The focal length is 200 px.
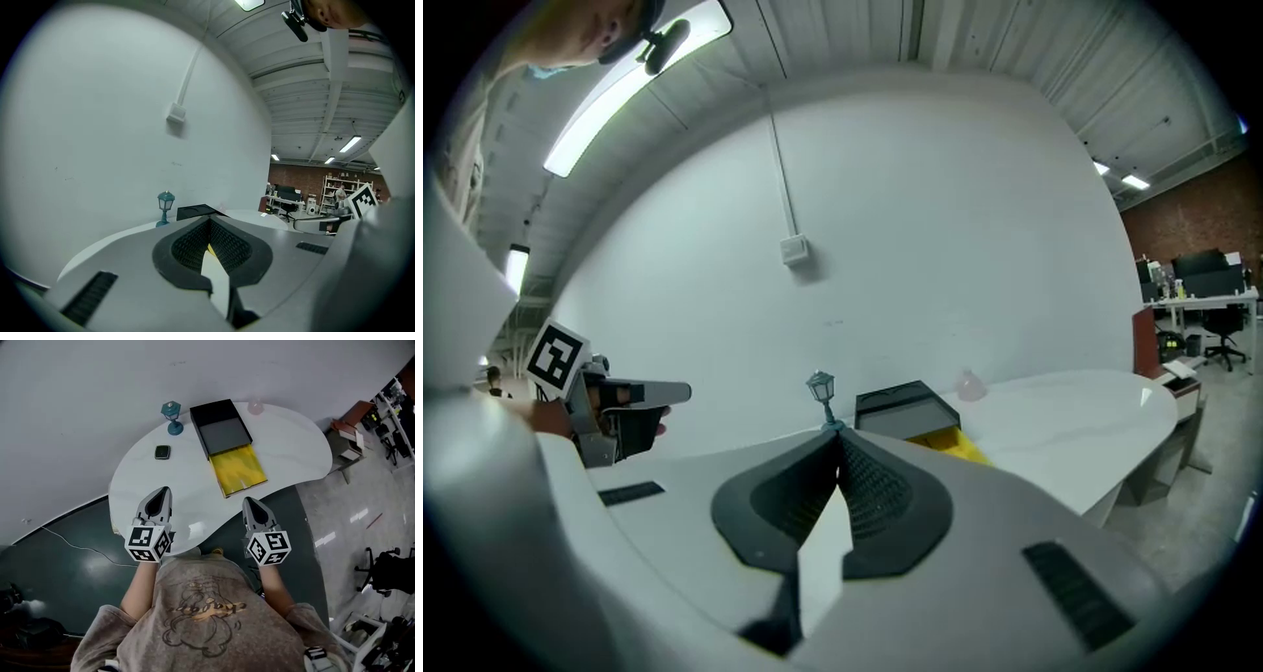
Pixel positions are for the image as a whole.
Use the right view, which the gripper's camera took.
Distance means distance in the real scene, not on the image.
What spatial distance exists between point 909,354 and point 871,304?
20.7 cm

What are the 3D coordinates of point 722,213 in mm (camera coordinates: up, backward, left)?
(502, -677, 513)

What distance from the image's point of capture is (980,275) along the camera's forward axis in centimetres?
59.9

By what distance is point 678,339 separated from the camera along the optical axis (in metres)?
0.701

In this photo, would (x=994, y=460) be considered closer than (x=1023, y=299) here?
Yes

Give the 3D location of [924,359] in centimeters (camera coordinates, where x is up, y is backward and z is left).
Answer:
(-8.5, -62.0, -25.5)

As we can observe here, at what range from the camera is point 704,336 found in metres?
0.687

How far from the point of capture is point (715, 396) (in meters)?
0.686

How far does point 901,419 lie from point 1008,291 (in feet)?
1.972

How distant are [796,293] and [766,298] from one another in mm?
113

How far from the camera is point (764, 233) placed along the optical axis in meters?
0.660

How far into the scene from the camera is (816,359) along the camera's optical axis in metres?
0.648

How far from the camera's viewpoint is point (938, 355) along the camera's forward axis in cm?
61.5

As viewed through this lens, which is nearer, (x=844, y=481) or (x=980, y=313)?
(x=844, y=481)

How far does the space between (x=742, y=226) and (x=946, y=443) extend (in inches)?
37.04

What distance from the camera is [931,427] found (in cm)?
34.5

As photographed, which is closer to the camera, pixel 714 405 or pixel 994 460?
pixel 994 460

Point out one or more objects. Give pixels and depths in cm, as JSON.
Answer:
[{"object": "box", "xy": [907, 406], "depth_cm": 46.9}]
